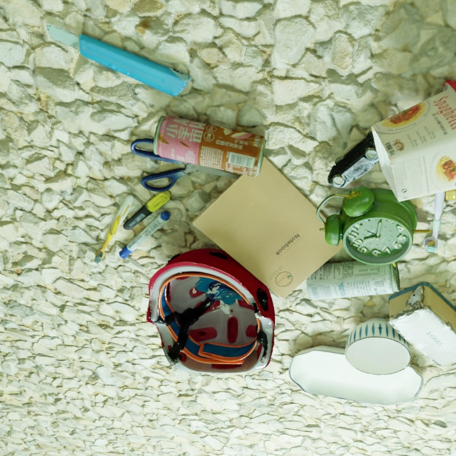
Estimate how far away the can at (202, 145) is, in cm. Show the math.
Edges: (155, 135), (263, 157)
True size ~ 15.2 cm
Size in pixels = sqrt((263 - 155)**2 + (157 - 135)**2) = 110 px
Focal length ~ 580 px
Distance = focal length * true size / size in pixels = 580 * 15.2 / 110 = 80.1 cm
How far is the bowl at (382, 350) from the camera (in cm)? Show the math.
Edges: (344, 351), (410, 351)
True size ~ 11.8 cm
Size in pixels = 410 - 344 = 66 px
Distance = focal length * true size / size in pixels = 580 * 11.8 / 66 = 103.7 cm
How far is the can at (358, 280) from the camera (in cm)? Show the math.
Edges: (305, 283), (398, 275)
True size ~ 15.3 cm
Size in pixels = sqrt((398 - 305)**2 + (283 - 275)**2) = 93 px
Distance = focal length * true size / size in pixels = 580 * 15.3 / 93 = 95.4 cm
